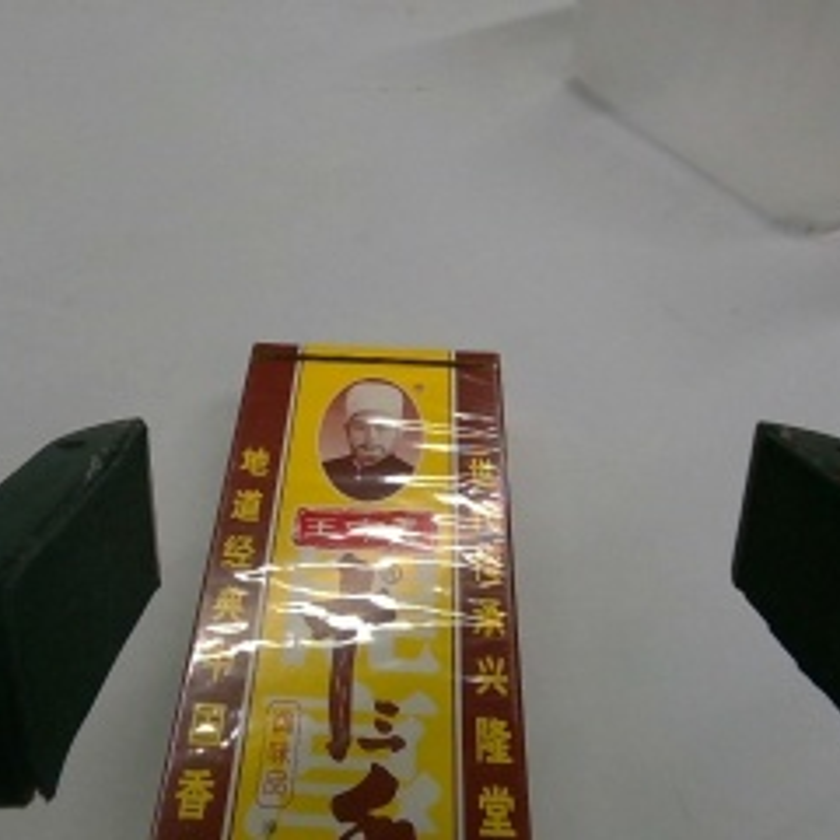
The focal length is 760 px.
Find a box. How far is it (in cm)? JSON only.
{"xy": [351, 708], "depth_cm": 12.4}
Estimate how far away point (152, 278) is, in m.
0.233
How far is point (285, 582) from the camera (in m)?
0.139
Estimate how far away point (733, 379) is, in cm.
21.0
